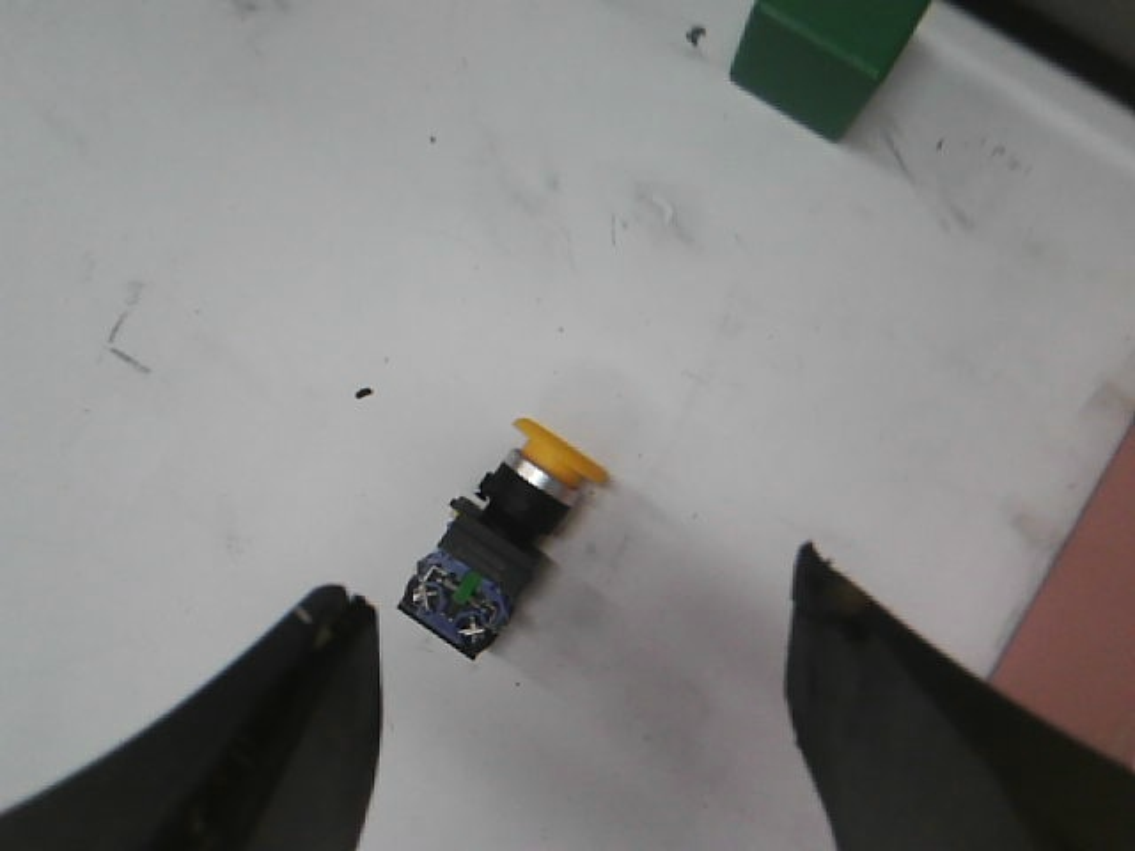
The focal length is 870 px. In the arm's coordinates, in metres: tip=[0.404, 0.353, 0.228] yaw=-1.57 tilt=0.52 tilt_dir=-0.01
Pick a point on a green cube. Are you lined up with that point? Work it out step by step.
Green cube: pixel (813, 57)
Spot straight below the gripper: (581, 582)
Offset right in the picture ≈ 0.081 m
Offset up in the picture ≈ 0.171 m
Picture right, in the arm's axes = (cos(yaw), sin(yaw)) = (cos(-1.57), sin(-1.57)) = (0.001, -1.000)
Picture up, in the arm's axes = (-sin(yaw), cos(yaw)) = (1.000, 0.001)
Move = offset right × picture right + offset up × picture up = 0.081 × (0.001, -1.000) + 0.171 × (1.000, 0.001) = (0.171, -0.081) m
Goal = tip + move = (0.404, 0.353) + (0.171, -0.081) = (0.575, 0.272) m
Length of the move = √(0.171² + (-0.081)²) = 0.189 m
Lined up (within 0.02 m)? 0.189 ≥ 0.02, so no
